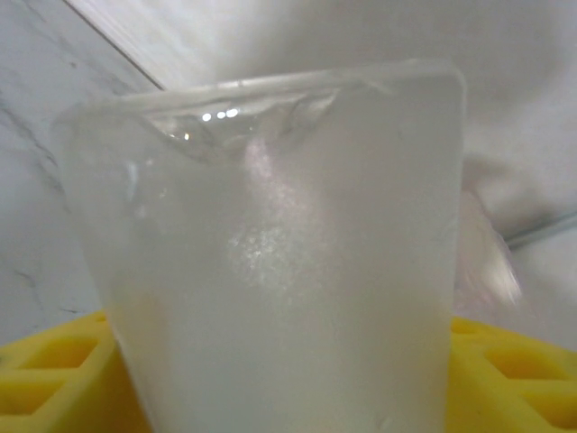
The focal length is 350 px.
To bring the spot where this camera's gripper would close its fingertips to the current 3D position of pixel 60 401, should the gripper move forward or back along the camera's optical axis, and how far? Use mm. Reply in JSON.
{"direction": "back", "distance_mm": 41}

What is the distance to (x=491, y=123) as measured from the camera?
22.75 inches

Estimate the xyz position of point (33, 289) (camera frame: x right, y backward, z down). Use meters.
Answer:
(-0.198, -0.273, 0.058)

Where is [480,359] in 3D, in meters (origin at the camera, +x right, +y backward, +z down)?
(0.036, -0.066, 0.027)

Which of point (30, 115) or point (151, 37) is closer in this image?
point (30, 115)

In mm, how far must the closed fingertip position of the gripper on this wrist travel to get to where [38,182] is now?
318

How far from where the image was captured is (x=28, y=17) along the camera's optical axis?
38.6cm

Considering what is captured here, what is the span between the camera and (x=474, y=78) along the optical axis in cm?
52.1

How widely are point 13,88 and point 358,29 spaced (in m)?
0.404

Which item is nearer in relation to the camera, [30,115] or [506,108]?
[30,115]

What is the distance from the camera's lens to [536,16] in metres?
0.458

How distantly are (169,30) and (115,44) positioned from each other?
0.269 feet

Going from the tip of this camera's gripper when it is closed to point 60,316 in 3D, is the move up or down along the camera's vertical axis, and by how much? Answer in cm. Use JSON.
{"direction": "down", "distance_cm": 5.1}

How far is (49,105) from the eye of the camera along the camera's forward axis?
35.7cm

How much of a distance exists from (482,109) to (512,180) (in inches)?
7.69

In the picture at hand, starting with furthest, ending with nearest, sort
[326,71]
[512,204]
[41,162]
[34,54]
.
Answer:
[512,204], [326,71], [34,54], [41,162]

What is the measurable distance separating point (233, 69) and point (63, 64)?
0.215m

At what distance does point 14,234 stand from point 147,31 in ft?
1.086

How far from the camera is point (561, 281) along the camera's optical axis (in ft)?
2.304

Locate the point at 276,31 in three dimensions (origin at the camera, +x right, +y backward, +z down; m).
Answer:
(-0.015, -0.475, -0.249)

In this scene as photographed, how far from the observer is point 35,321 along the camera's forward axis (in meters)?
0.264

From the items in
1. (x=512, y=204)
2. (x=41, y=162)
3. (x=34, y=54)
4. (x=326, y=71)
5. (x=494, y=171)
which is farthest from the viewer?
(x=512, y=204)

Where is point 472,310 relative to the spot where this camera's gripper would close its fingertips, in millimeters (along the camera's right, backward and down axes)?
(235, -349, 92)

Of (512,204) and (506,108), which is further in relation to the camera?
(512,204)

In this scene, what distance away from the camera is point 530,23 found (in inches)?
18.28

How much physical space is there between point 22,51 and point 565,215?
95.5 centimetres

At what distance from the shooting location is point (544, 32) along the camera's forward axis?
0.473 m
